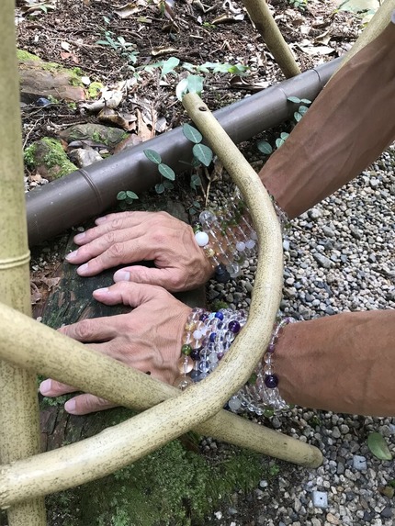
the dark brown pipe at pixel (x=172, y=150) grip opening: 0.050 m
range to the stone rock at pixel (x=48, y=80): 1.205 m
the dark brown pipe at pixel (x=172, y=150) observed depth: 1.089 m
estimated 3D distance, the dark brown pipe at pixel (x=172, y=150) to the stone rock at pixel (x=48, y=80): 0.250 m
